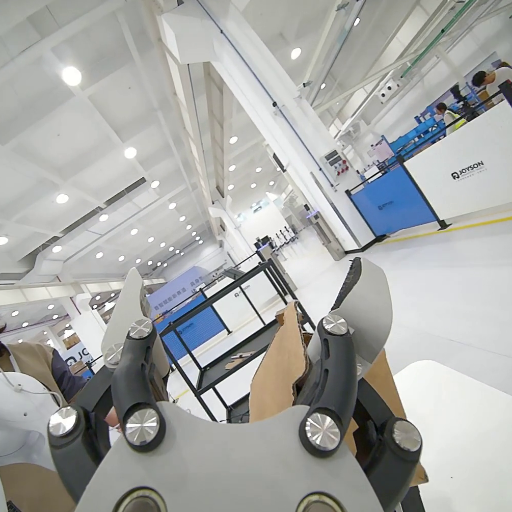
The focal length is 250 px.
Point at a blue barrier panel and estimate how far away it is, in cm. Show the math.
Location: (392, 204)
Endpoints: (375, 180), (407, 228)
Span in pixels = √((407 − 375)² + (228 − 180)²) = 58 px
Physical span ≈ 86.7 cm
Distance from the camera = focal length × physical span / span in pixels = 250 × 86.7 / 58 = 373.7 cm
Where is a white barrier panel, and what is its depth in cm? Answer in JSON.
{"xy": [488, 168], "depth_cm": 217.7}
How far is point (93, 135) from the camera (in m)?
3.451
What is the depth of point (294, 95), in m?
3.190
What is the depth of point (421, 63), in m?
4.153
